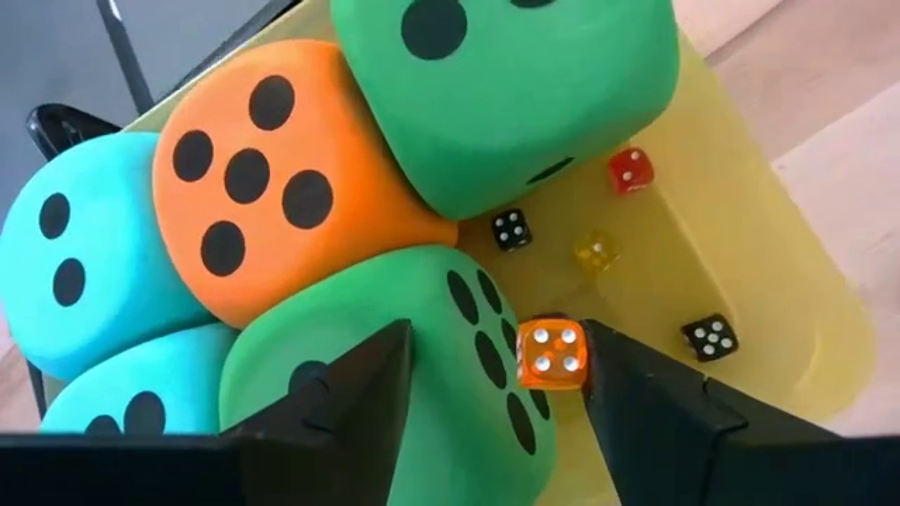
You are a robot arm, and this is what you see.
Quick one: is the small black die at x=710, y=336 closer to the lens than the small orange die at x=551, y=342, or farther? Farther
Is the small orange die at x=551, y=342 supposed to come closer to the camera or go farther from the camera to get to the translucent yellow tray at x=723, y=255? Farther
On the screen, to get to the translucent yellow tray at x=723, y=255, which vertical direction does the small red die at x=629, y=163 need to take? Down
